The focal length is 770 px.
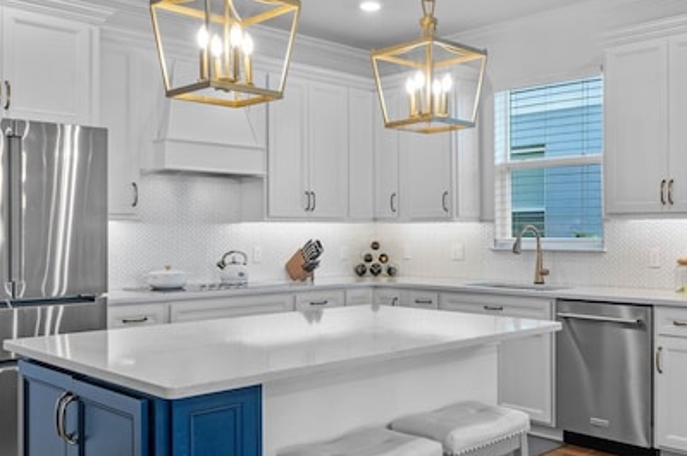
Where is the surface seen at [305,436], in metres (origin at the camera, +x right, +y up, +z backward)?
(-0.12, -0.67, -2.50)

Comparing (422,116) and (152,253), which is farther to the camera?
(152,253)

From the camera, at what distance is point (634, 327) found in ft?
13.9

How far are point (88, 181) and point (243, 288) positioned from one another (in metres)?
1.37

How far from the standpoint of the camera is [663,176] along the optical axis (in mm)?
4387

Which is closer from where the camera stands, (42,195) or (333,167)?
(42,195)

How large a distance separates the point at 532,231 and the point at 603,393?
1.40 m

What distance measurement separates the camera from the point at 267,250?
593cm

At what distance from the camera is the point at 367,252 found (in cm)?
657

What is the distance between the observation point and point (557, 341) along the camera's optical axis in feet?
15.1

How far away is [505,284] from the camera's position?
17.9ft

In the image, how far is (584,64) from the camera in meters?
5.09

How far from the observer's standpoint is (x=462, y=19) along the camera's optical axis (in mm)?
5512

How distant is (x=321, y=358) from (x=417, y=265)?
13.4 ft

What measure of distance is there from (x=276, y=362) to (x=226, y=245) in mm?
3515

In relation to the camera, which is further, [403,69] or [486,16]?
[403,69]

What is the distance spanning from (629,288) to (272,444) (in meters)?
3.13

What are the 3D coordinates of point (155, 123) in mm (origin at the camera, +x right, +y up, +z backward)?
(-1183, 667, -5020)

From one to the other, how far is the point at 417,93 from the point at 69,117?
7.79ft

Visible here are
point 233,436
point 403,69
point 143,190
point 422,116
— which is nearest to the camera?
point 233,436

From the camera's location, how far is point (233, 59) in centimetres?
224

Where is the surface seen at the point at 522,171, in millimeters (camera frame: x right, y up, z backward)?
(1322, 419, -5587)

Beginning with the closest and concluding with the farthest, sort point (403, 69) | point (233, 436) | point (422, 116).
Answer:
point (233, 436)
point (422, 116)
point (403, 69)
